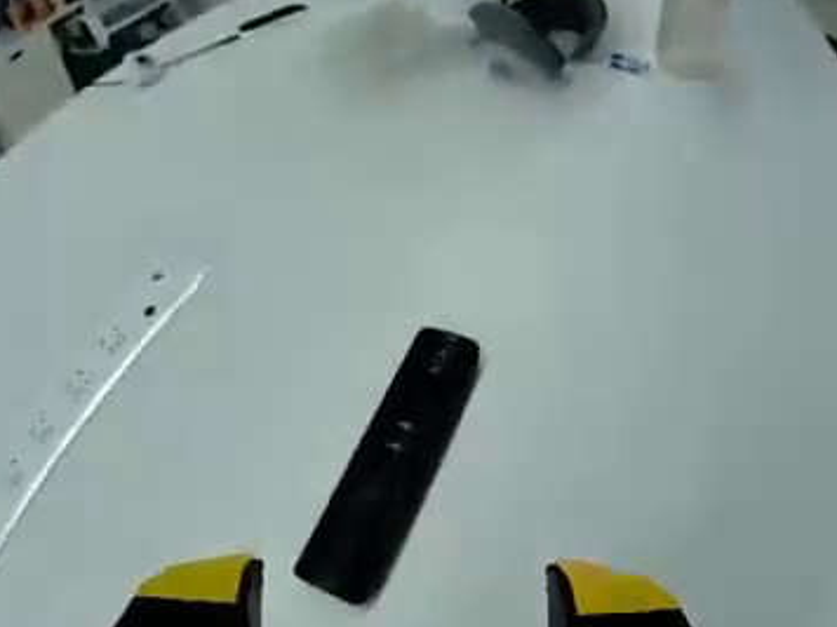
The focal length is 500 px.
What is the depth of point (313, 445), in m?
0.254
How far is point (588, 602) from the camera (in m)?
0.080
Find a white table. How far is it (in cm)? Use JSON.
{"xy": [643, 299], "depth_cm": 28.9}
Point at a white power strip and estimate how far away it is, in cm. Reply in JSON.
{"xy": [92, 398], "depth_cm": 28.5}
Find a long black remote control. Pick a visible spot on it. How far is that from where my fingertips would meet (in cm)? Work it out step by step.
Where the fingertips would meet: pixel (401, 507), depth ≈ 12.4 cm
Long black remote control: pixel (391, 463), depth ≈ 23.2 cm
Forward = object depth − fingertip depth = 23.2 − 12.4 = 10.8 cm
Right of the fingertips ≈ -0.7 cm
Down from the fingertips ≈ 2.1 cm
Straight-line distance = √(forward² + right² + down²) = √(10.8² + (-0.7)² + 2.1²) = 11.0 cm
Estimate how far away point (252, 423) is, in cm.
26.5
